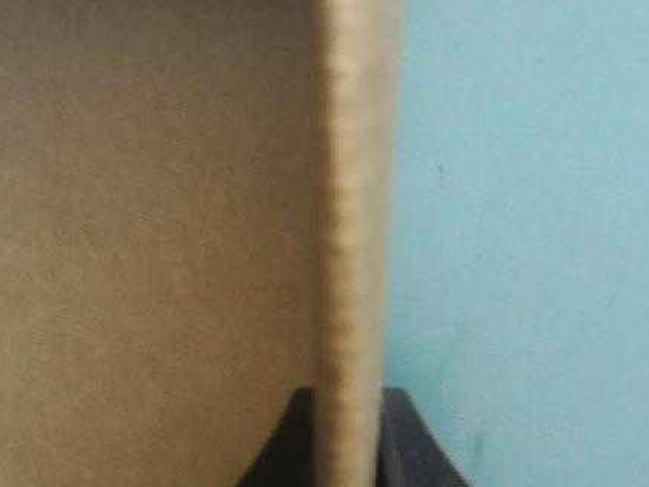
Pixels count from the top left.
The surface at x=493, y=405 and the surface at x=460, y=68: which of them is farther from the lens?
the surface at x=460, y=68
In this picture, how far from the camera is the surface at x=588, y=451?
348 mm
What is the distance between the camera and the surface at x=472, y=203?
397 mm
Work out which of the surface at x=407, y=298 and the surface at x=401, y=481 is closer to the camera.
the surface at x=401, y=481
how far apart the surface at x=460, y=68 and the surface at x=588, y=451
217 mm
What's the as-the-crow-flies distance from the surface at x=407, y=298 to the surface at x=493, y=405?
68 mm
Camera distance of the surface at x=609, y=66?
413 mm
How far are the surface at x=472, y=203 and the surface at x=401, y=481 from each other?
320 mm
